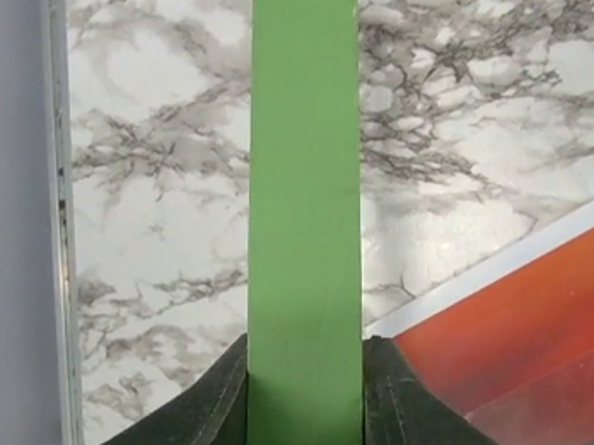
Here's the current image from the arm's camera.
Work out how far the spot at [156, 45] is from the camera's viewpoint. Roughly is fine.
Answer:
~61 cm
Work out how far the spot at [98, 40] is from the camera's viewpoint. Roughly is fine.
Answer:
~64 cm
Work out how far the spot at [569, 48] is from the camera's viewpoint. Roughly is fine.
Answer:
~48 cm
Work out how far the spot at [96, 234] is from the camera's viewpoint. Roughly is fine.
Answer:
~61 cm
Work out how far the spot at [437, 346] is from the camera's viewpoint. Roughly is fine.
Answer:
~49 cm
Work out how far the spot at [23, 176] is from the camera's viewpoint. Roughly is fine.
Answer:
~65 cm
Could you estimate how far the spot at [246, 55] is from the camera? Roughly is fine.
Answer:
~58 cm
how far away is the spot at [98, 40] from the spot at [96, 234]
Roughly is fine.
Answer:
~18 cm
